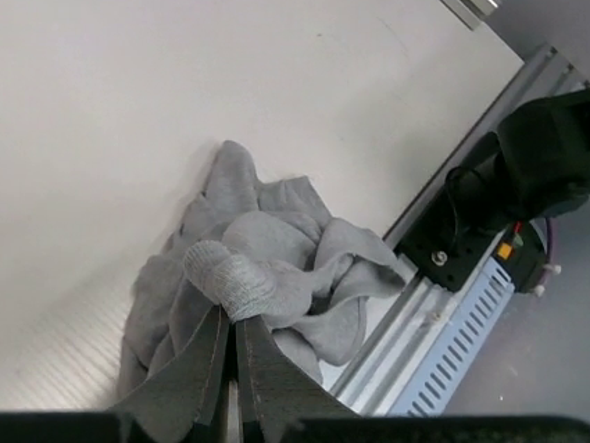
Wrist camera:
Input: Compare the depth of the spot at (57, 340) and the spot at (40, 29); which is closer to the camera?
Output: spot at (57, 340)
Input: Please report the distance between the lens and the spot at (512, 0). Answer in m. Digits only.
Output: 0.726
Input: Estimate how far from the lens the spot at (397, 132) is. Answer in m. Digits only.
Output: 0.565
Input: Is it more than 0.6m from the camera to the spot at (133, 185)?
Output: No.
